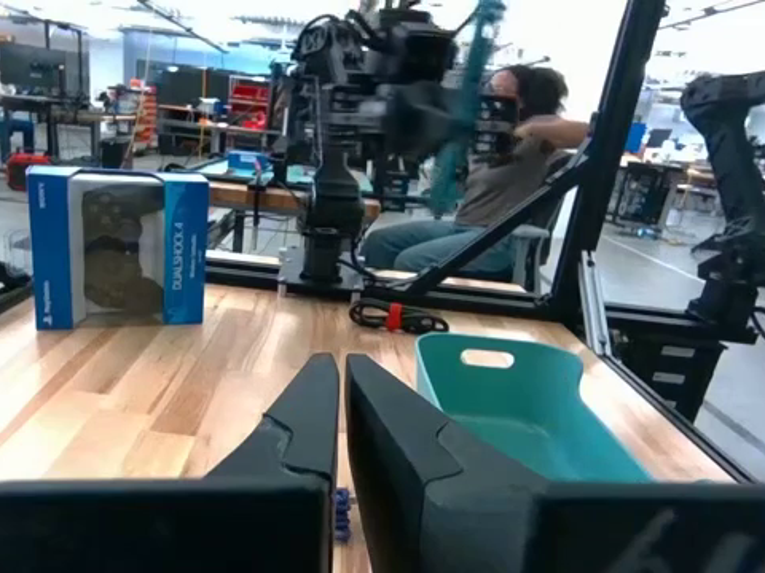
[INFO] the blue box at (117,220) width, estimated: 17 centimeters
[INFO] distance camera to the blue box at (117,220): 55 centimeters
